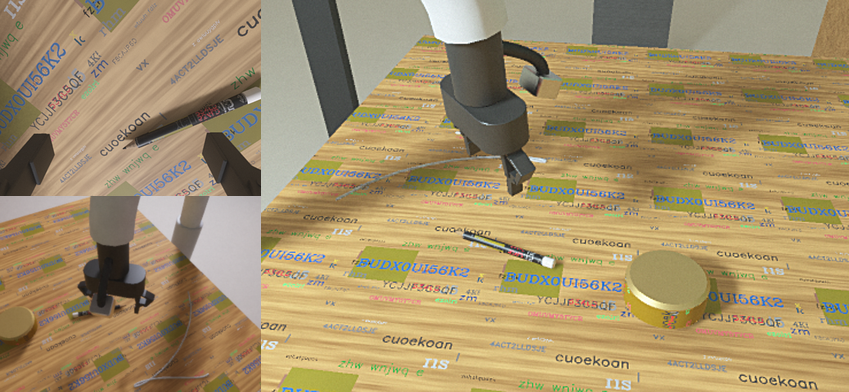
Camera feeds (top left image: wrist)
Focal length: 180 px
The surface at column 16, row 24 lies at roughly 6 inches from the camera.
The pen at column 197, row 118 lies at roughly 6 inches from the camera.
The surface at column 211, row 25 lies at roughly 6 inches from the camera.
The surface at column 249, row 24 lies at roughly 6 inches from the camera.
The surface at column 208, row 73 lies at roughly 6 inches from the camera.
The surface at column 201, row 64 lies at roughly 6 inches from the camera.
